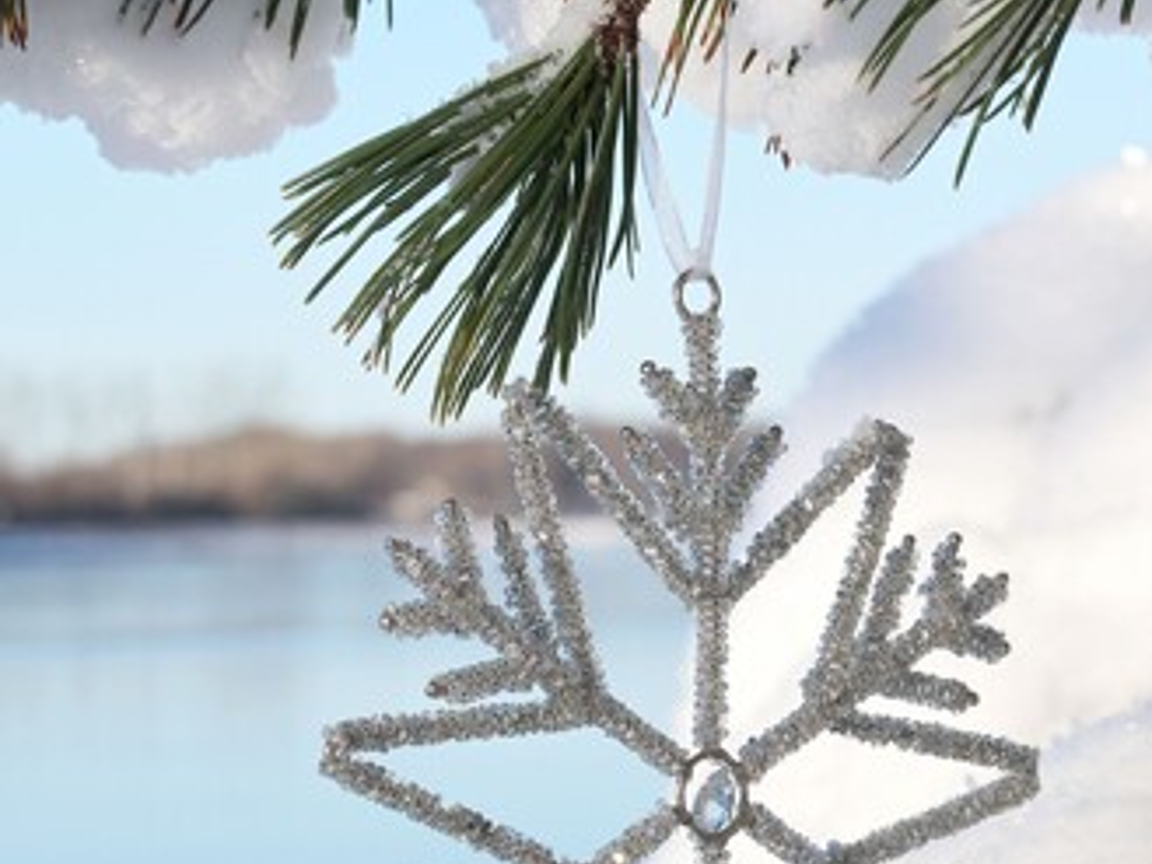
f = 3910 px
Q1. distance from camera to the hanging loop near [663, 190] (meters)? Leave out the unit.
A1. 0.520

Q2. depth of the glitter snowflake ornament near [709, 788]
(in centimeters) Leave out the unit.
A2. 50.7

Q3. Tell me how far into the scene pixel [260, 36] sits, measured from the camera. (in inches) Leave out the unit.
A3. 22.4

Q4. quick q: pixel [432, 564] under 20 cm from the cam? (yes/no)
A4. no

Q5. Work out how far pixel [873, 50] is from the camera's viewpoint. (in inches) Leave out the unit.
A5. 19.7

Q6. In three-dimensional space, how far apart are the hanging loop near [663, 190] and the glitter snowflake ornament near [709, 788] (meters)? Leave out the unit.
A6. 0.080

